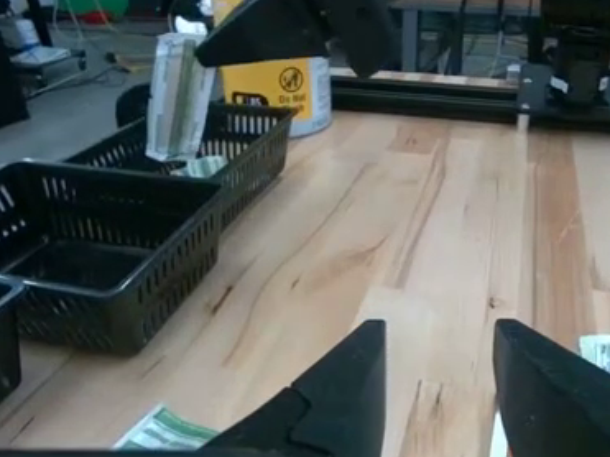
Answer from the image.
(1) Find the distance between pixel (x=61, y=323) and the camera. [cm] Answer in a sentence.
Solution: Seen from the camera, pixel (x=61, y=323) lies at a depth of 27.3 cm.
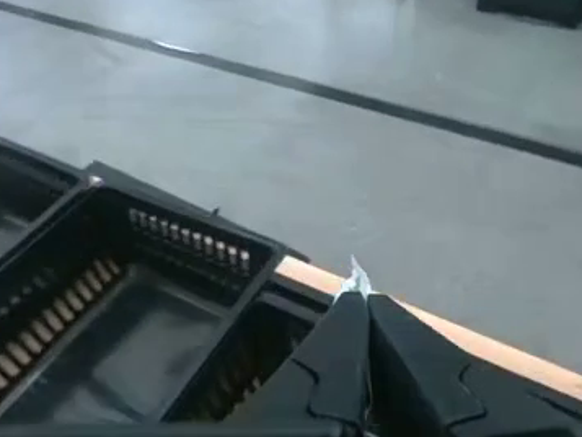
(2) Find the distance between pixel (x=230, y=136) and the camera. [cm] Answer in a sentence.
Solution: Seen from the camera, pixel (x=230, y=136) lies at a depth of 173.5 cm.
